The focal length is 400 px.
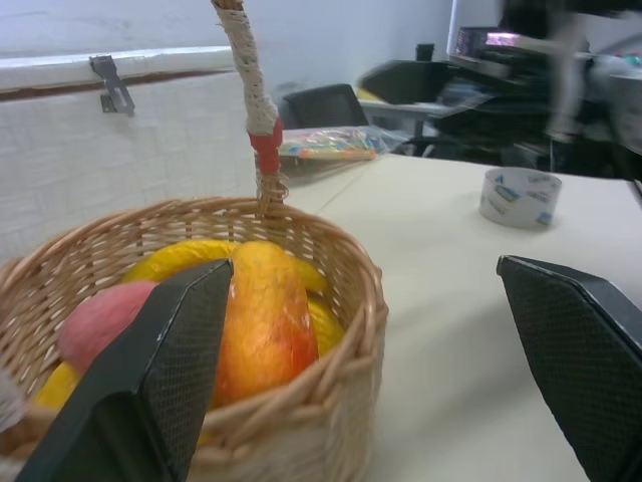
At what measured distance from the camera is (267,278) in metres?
0.240

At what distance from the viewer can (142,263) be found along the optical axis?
278 mm

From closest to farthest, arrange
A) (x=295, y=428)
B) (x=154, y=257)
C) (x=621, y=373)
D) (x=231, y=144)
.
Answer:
(x=621, y=373), (x=295, y=428), (x=154, y=257), (x=231, y=144)

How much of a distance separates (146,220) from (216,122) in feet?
0.714

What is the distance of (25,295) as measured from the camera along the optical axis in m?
0.215

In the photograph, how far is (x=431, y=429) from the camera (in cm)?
23.7

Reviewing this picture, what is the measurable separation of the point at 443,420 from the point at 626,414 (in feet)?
0.660

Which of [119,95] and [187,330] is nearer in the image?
[187,330]

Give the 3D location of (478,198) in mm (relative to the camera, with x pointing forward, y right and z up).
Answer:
(592, 236, 67)

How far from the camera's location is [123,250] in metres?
0.268

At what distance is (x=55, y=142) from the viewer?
12.97 inches

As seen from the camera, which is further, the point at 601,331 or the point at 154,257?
the point at 154,257

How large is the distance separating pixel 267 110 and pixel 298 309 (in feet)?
0.396

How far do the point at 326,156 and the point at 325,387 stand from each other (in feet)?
1.806

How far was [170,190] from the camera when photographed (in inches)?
17.11

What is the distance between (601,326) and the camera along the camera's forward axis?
0.218 ft

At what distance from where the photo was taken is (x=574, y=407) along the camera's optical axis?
2.89 inches

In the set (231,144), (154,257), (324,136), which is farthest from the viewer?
(324,136)

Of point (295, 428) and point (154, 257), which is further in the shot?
point (154, 257)

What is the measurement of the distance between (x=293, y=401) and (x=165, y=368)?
0.248 ft

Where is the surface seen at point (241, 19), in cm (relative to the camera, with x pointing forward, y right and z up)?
(19.3, -3.9, 11.0)

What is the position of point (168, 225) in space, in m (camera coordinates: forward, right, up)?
(0.286, -0.111, 0.012)

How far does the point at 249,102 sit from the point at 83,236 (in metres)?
0.129
